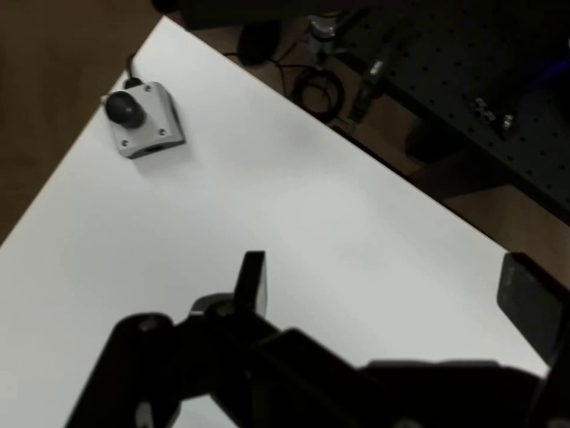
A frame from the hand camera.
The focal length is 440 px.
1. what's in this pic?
A gripper's dark fingers over a white tabletop that has a small grey box with a round black button on it, with cables and a dark perforated surface beyond the table edge.
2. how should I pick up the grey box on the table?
grip it by the sides, don't press the top, mind the cable
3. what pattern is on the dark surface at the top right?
a grid of small holes
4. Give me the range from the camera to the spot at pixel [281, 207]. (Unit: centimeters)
60.1 centimetres.
